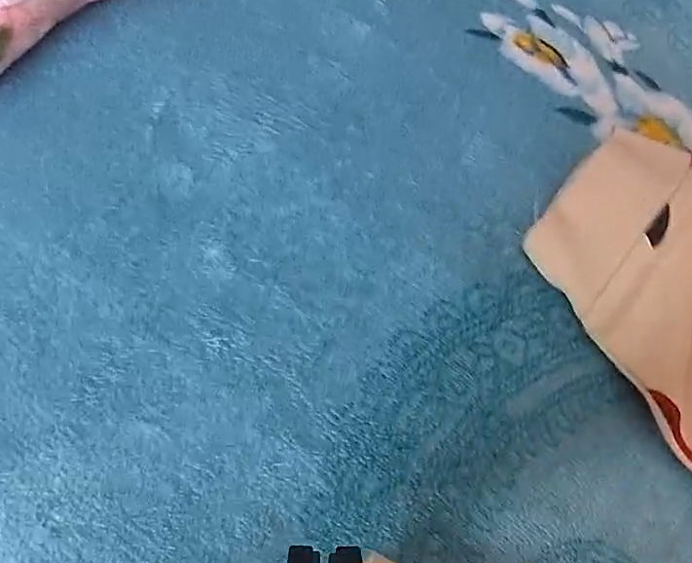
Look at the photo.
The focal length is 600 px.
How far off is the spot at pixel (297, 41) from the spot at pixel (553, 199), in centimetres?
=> 11.2
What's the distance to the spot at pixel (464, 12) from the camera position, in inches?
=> 9.6
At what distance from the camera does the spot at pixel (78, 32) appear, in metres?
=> 0.216
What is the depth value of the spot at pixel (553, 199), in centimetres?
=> 20.4
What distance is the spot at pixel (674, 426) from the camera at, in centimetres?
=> 17.1
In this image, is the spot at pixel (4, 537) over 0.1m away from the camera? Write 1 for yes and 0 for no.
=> 1
